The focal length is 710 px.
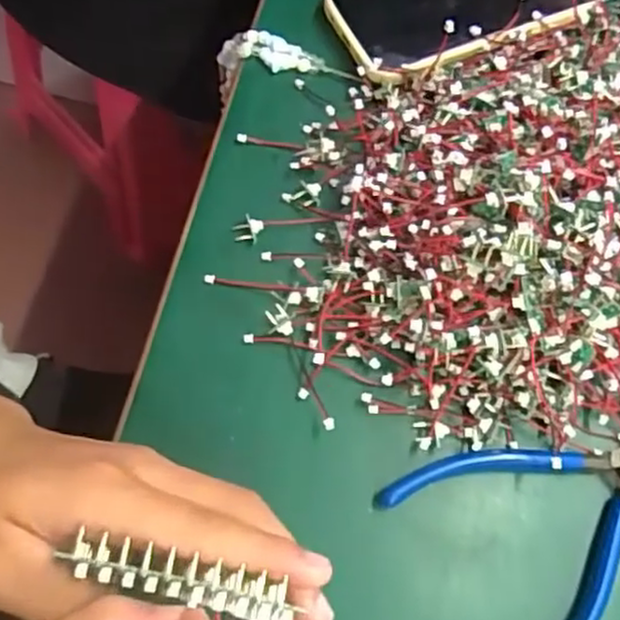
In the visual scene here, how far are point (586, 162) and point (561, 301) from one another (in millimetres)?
76

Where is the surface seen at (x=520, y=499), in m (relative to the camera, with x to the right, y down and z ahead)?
(0.101, 0.090, 0.352)

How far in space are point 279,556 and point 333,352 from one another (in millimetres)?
139

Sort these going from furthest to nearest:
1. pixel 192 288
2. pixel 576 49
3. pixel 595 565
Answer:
1. pixel 576 49
2. pixel 192 288
3. pixel 595 565

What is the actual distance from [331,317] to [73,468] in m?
0.159

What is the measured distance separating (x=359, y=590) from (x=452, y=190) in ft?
0.639

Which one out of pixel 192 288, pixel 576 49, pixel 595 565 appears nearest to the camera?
pixel 595 565

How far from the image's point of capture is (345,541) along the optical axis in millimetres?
340

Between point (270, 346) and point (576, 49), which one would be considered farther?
point (576, 49)

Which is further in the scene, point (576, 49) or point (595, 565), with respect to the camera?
point (576, 49)

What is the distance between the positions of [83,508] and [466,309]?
0.201 meters

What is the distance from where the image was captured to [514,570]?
33.9cm

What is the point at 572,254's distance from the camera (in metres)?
0.350

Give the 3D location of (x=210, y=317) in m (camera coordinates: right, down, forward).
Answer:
(-0.052, 0.003, 0.365)

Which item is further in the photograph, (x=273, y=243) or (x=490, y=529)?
(x=273, y=243)

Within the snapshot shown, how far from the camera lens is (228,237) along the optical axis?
0.385m

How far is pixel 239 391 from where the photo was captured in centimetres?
35.4

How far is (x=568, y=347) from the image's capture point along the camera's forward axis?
1.124ft

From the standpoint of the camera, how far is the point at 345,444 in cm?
35.3

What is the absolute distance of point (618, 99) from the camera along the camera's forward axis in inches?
15.57

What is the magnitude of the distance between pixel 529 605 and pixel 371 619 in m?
0.072

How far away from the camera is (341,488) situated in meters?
0.347

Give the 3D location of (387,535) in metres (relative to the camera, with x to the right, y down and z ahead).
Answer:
(0.036, 0.105, 0.342)
